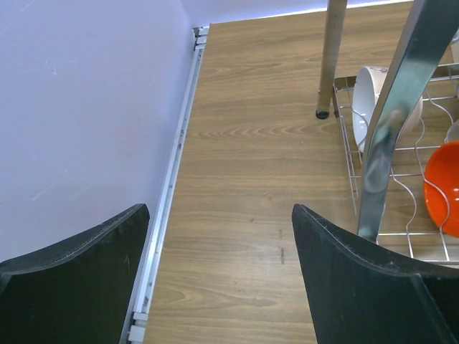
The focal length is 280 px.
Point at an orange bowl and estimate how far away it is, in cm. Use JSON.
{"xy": [442, 168], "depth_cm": 35.8}
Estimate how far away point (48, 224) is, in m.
0.308
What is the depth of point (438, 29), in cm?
12.5
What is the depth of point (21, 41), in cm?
27.7
